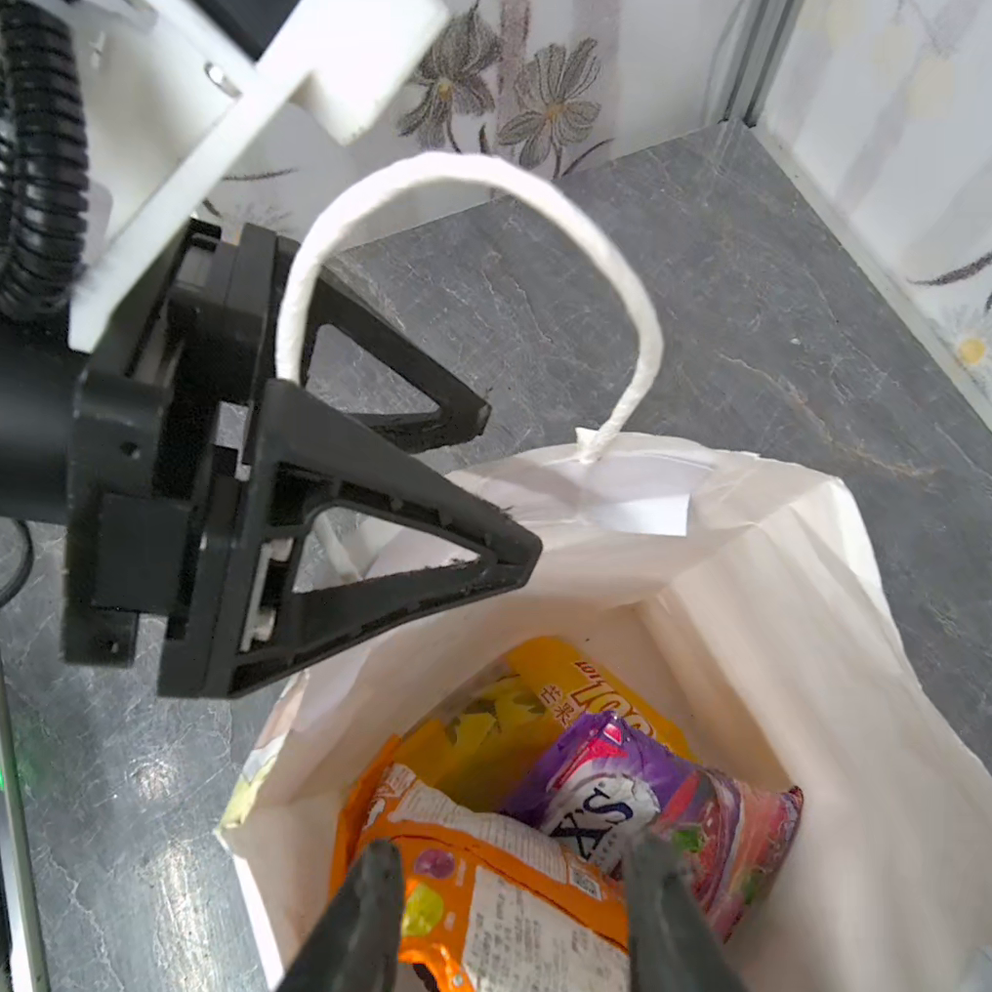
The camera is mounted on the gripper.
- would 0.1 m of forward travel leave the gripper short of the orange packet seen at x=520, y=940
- nope
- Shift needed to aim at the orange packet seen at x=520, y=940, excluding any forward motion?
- 0.005 m to the right, 0.093 m down
